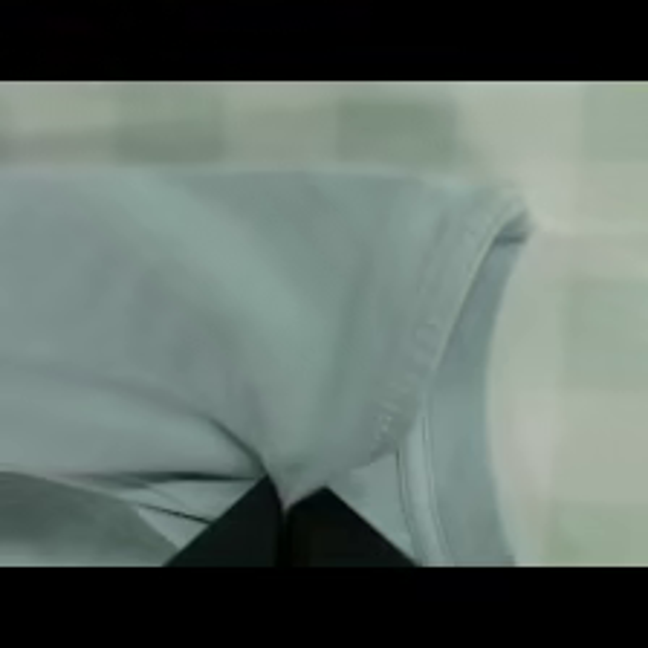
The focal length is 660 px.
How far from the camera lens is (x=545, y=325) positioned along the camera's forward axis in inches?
9.00

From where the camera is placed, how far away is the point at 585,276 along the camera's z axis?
0.23m

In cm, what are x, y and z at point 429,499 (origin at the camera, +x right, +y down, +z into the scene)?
(5.2, 4.9, 23.4)

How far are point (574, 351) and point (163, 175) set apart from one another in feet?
0.52

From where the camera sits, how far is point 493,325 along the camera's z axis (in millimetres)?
232

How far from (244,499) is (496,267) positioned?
124 millimetres

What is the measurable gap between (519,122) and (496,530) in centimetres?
14.2

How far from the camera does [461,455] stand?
23.5 cm

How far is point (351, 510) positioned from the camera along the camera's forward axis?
0.16m

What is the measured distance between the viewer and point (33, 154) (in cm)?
25.0

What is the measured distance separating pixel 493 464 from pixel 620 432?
0.04 meters

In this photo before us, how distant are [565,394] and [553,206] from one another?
6.5 cm

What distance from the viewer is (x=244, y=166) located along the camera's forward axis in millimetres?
243

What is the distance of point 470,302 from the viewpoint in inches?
9.13

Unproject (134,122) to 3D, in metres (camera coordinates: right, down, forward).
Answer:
(-0.054, -0.088, 0.245)

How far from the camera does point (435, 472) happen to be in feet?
0.77

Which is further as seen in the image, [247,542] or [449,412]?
[449,412]

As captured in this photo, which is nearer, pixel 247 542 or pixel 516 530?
pixel 247 542

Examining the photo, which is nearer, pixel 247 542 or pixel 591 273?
pixel 247 542

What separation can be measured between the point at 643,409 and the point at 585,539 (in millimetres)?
48

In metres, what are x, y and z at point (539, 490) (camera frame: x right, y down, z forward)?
(0.089, 0.045, 0.230)
